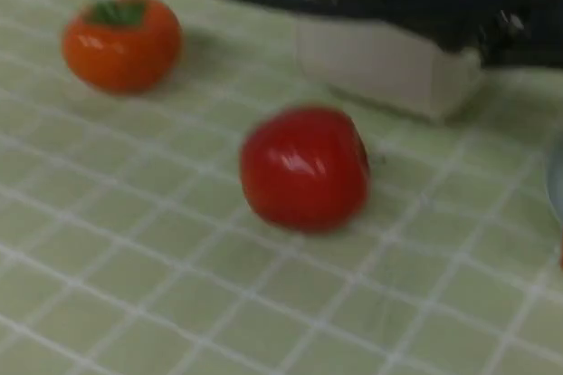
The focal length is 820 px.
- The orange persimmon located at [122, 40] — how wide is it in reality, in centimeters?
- Roughly 8 centimeters.
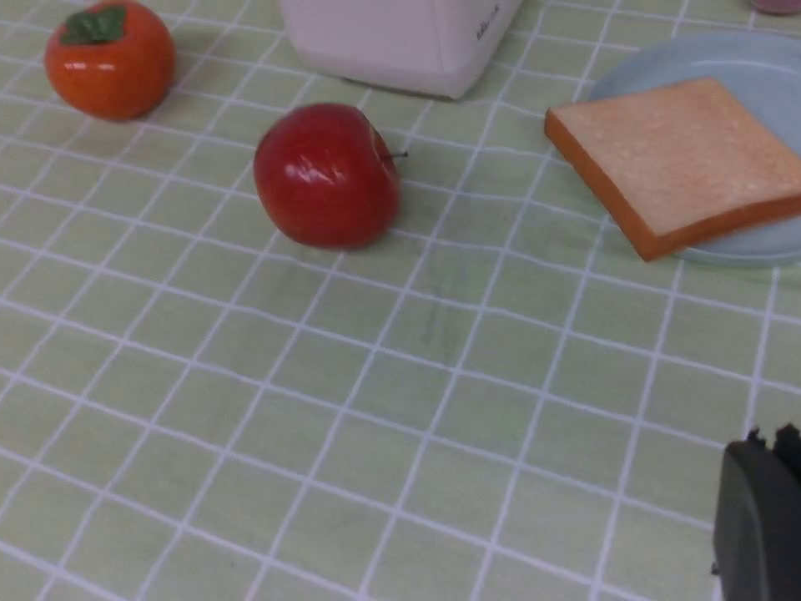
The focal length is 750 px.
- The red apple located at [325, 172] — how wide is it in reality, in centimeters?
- Roughly 8 centimeters.
